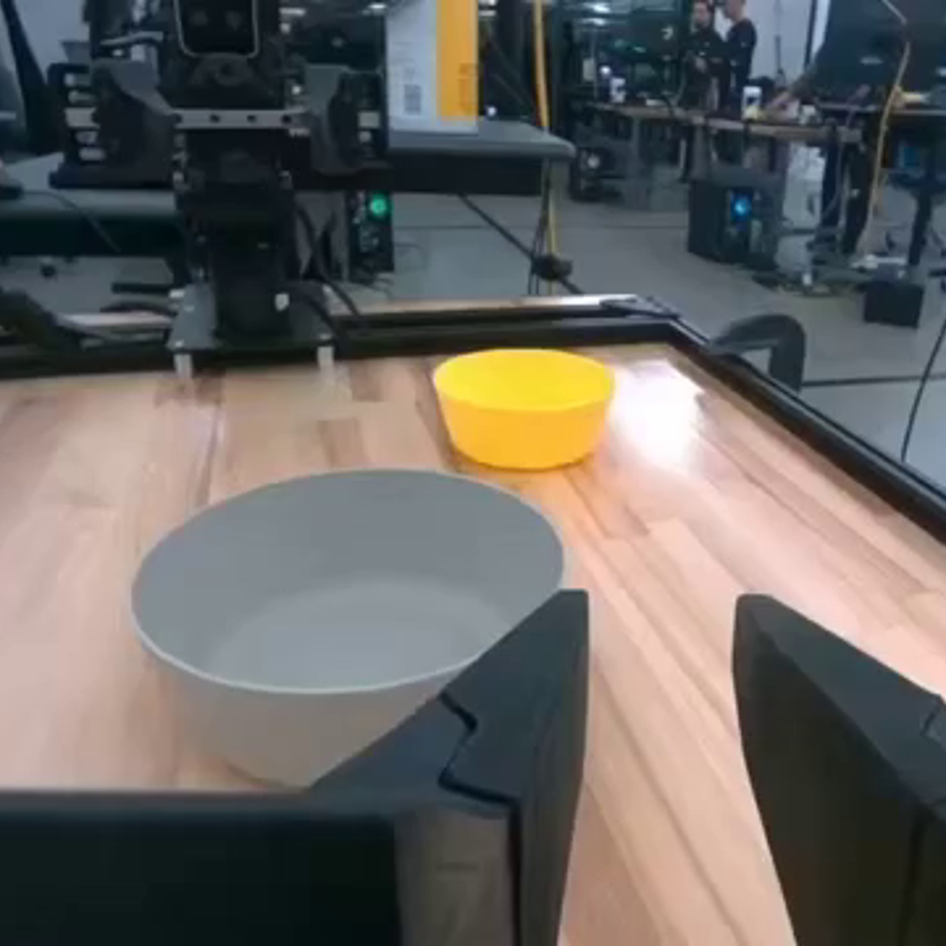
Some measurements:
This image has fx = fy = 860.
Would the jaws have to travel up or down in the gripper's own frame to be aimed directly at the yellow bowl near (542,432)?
Down.
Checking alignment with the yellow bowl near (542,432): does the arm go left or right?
Left.
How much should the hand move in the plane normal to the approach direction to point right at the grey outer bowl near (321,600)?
Left by 13.5 cm; down by 13.0 cm.
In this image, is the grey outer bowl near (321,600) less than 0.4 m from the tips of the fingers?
Yes.
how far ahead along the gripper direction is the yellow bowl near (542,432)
Approximately 40.4 cm.
